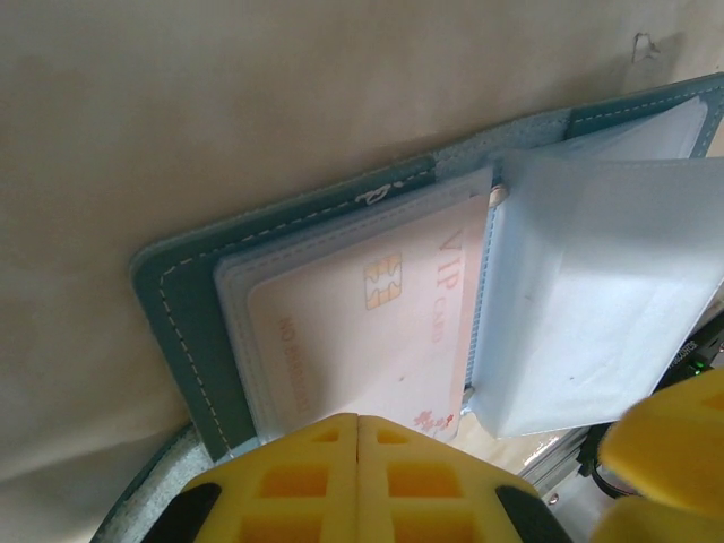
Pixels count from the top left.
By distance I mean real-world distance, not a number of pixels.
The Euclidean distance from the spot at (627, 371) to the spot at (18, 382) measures 6 in.
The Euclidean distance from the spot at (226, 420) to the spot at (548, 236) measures 3 in.
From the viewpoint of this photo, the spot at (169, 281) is 3 in away.
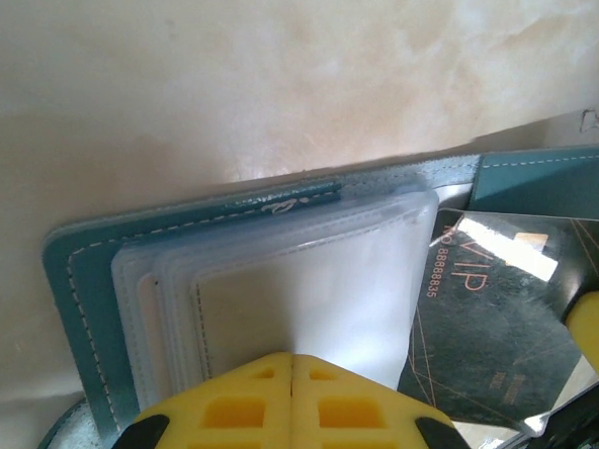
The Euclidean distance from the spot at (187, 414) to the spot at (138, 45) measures 2 in.
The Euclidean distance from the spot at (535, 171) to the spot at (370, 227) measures 2 in.
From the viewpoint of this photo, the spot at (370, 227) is 4 in away.
